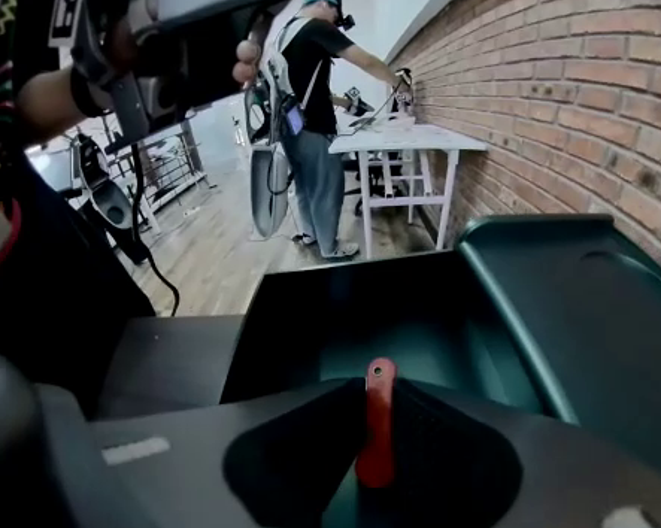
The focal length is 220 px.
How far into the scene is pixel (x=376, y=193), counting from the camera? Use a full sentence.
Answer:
The image puts pixel (x=376, y=193) at a depth of 2.07m.
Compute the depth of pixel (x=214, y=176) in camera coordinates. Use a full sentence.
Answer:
The camera depth at pixel (x=214, y=176) is 3.84m.
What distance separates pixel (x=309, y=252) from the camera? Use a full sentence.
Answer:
From the look of it, pixel (x=309, y=252) is 1.59m from the camera.
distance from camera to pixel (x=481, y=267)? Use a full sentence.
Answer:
The distance from the camera to pixel (x=481, y=267) comes out to 0.09m.
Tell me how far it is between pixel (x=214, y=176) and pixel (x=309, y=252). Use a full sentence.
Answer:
The Euclidean distance from pixel (x=214, y=176) to pixel (x=309, y=252) measures 3.33m.
